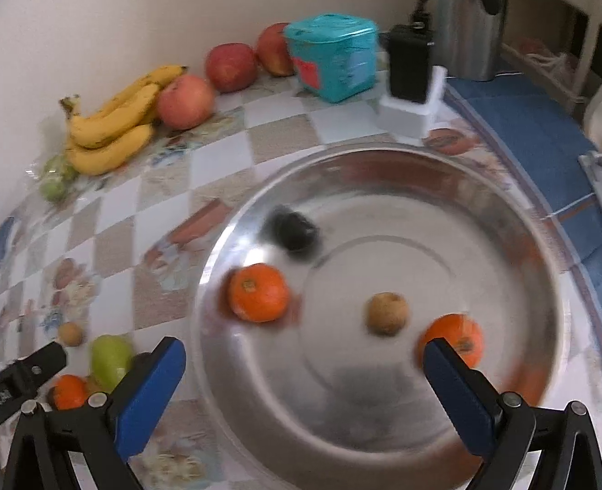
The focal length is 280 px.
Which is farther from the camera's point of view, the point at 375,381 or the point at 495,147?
the point at 495,147

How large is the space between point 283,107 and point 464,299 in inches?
10.51

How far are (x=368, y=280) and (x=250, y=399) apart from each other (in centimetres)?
10.8

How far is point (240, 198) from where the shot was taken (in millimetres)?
236

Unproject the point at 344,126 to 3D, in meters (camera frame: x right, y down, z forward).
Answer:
(0.043, -0.117, 0.259)

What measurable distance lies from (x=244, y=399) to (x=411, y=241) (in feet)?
0.501

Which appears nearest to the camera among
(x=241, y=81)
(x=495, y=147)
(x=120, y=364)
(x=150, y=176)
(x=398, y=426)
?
(x=398, y=426)

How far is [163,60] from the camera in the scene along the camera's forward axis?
33.6 centimetres

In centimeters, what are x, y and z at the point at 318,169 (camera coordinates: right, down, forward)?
(1.3, -5.5, 19.9)

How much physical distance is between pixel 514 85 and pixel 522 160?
17.9cm

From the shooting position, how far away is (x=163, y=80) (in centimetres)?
29.9

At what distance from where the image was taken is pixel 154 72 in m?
0.297

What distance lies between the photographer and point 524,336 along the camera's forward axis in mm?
131

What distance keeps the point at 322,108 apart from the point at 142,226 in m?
0.224

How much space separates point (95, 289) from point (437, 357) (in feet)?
0.967

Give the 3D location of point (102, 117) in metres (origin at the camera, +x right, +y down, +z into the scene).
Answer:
(-0.281, -0.186, 0.296)

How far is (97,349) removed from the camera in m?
0.159

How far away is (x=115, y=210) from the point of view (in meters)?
0.271

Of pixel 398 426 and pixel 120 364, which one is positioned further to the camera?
pixel 120 364

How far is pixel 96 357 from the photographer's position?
156mm

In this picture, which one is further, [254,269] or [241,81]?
[241,81]

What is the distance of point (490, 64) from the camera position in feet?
0.858

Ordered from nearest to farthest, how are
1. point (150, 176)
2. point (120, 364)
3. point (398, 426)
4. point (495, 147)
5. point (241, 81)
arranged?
point (398, 426), point (120, 364), point (495, 147), point (150, 176), point (241, 81)
